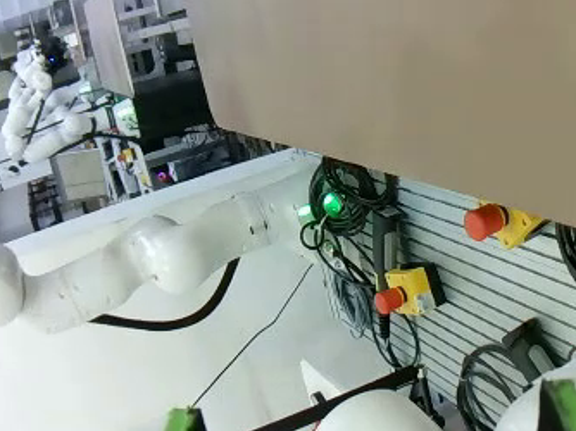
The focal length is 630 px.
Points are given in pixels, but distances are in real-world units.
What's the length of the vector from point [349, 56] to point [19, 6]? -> 185.2 inches
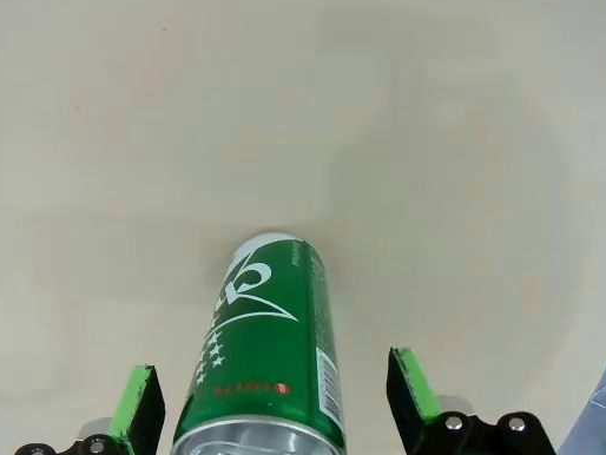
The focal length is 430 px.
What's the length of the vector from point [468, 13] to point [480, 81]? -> 1.3 inches
